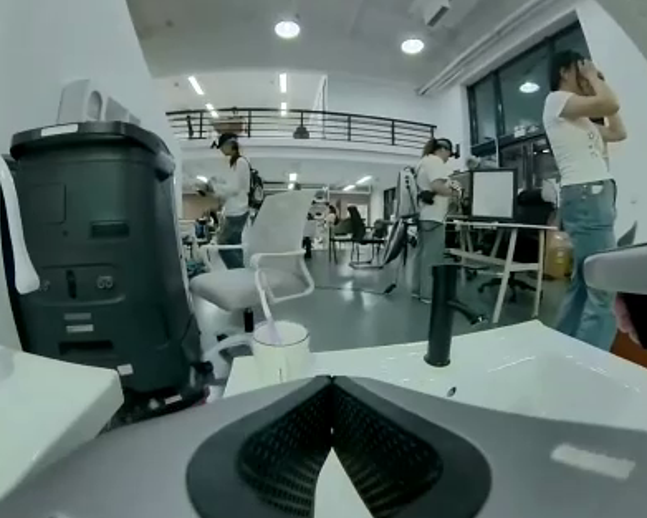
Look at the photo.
Q1. Say the depth of the cup located at (280,350).
A1. 0.9 ft

Q2. Which would the camera see as farther away: the spot at (146,100) or the spot at (351,171)?
A2. the spot at (351,171)

Q3. Given the spot at (297,230) and the spot at (349,67), return the one farther from the camera.
A3. the spot at (349,67)

Q4. Please estimate how far the spot at (421,184) lies from the cup located at (280,350).
A4. 6.5 ft

